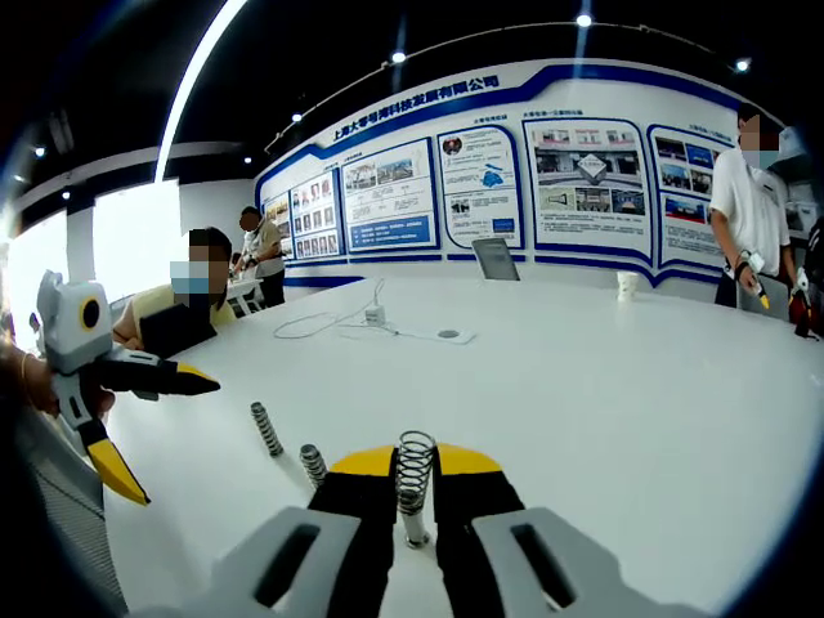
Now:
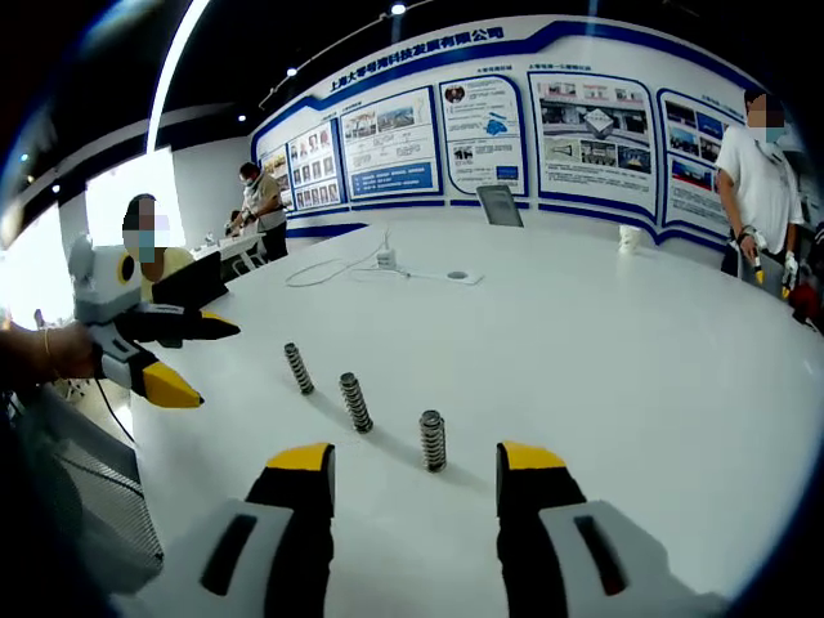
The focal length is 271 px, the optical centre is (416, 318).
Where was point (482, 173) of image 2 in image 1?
[478, 226]
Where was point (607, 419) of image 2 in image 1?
[608, 489]
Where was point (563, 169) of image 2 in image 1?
[558, 219]
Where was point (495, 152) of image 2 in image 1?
[491, 205]
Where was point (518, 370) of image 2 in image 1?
[508, 440]
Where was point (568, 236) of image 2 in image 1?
[564, 287]
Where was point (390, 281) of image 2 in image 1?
[378, 338]
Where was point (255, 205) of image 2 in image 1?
[256, 250]
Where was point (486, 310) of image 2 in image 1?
[475, 373]
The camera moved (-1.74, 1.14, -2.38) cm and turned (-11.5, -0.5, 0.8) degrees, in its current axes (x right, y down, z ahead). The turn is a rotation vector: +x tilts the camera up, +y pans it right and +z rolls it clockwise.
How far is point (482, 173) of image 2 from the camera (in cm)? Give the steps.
Match in image 1: (478, 226)
Lens distortion: too large to triangulate
Estimated depth ≈ 194.4 cm
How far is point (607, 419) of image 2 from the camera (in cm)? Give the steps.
Match in image 1: (608, 489)
Lens distortion: too large to triangulate
Estimated depth ≈ 18.7 cm
